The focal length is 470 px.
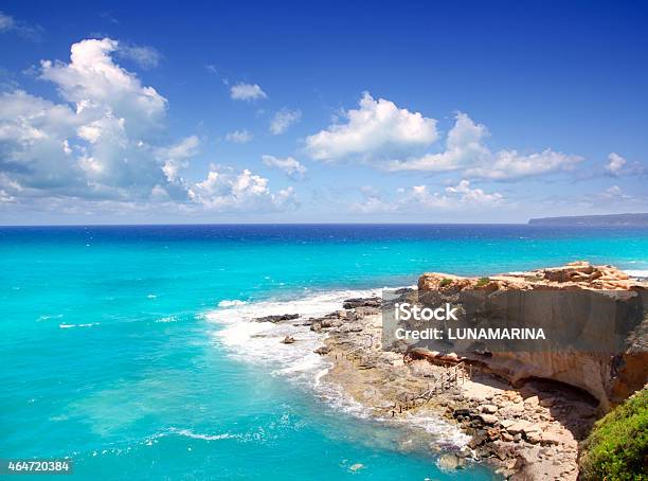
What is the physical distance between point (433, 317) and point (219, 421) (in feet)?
67.8

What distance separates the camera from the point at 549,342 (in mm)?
29594

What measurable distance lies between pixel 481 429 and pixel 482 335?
1026 cm

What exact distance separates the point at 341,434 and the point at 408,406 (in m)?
5.34

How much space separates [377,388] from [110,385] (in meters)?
20.0

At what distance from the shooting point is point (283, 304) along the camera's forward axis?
63031 millimetres

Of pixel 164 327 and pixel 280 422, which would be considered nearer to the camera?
pixel 280 422

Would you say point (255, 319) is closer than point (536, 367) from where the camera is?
No

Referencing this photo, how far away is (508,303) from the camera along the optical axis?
3338 cm

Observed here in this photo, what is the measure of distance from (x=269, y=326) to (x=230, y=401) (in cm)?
1914

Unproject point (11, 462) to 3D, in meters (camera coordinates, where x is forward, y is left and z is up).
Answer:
(25.05, 16.66, -11.81)

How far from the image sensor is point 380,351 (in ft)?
134

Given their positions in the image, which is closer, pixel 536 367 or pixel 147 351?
pixel 536 367

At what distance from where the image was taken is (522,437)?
2509cm

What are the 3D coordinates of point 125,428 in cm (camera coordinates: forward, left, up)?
(2842, 1200, -1136)

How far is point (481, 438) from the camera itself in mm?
25562

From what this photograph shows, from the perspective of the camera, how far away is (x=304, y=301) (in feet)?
214

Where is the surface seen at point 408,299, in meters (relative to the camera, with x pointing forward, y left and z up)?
(51.16, -9.16, -6.39)

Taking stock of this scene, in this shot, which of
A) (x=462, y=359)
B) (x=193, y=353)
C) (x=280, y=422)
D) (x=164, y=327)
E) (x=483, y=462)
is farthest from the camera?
(x=164, y=327)

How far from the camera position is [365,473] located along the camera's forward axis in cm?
2330

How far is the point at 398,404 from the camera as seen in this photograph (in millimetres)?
30500

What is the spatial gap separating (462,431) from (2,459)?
83.0 feet

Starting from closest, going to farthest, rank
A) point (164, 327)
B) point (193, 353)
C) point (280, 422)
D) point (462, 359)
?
point (280, 422)
point (462, 359)
point (193, 353)
point (164, 327)
